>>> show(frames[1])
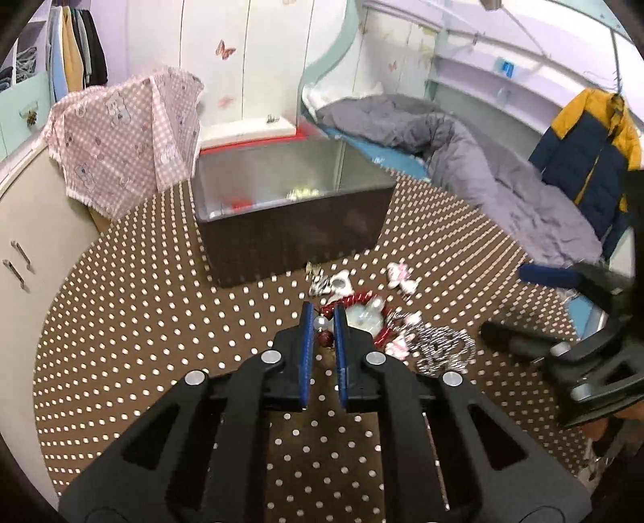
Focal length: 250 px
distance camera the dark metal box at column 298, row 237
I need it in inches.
6.8 inches.
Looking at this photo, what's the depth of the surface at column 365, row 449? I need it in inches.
4.2 inches.
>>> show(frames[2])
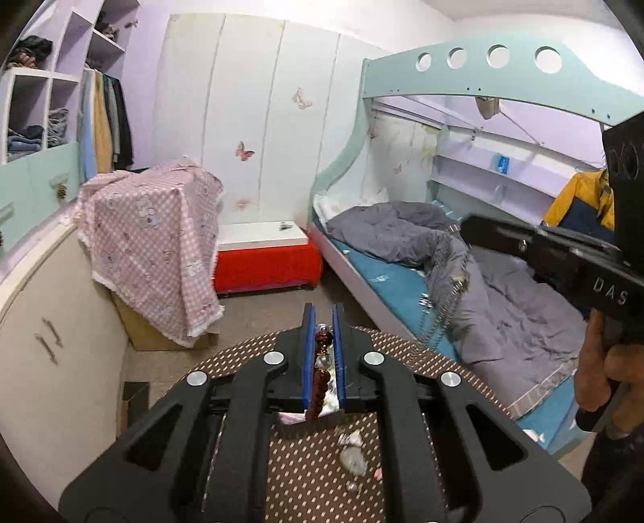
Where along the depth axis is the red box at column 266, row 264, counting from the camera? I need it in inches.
58.4 inches.
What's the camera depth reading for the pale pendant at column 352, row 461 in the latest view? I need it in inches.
8.8 inches.
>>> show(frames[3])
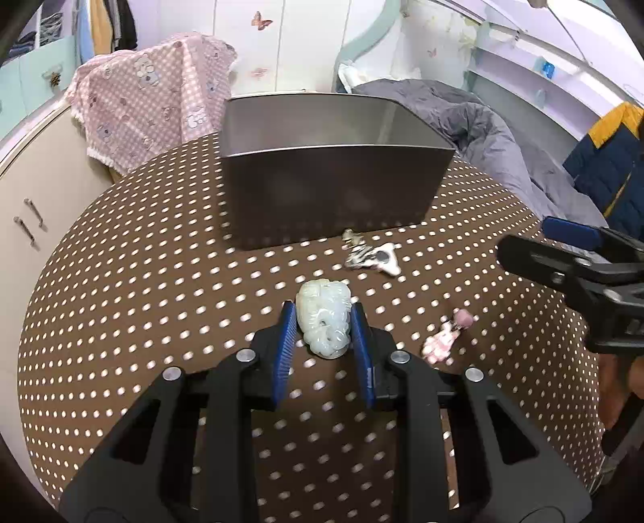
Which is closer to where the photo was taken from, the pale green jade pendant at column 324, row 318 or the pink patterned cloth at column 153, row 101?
The pale green jade pendant.
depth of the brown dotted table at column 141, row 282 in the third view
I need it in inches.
5.0 inches.
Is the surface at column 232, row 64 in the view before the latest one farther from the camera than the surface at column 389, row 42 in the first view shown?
No.
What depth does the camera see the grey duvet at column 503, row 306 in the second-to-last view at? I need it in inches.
34.7 inches.
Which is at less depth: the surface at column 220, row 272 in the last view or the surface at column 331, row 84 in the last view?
The surface at column 220, row 272 in the last view.
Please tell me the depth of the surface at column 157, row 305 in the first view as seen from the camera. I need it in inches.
6.2 inches.
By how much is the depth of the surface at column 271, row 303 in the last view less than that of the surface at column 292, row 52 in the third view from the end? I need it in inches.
42.3 inches.
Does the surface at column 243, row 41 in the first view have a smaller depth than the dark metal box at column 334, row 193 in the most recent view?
No.
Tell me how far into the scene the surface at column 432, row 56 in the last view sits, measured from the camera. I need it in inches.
51.4 inches.
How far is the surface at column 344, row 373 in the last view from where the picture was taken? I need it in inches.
4.4 inches.
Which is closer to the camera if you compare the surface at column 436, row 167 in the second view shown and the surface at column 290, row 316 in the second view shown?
The surface at column 290, row 316 in the second view shown.
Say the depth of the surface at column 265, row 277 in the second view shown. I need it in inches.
60.0 inches.
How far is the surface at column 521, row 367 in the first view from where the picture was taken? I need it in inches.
5.6 inches.
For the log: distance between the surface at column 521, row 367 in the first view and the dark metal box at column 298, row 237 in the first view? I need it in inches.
8.6 inches.
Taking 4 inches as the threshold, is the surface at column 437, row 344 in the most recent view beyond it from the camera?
Yes.
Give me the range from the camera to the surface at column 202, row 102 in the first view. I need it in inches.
47.9 inches.
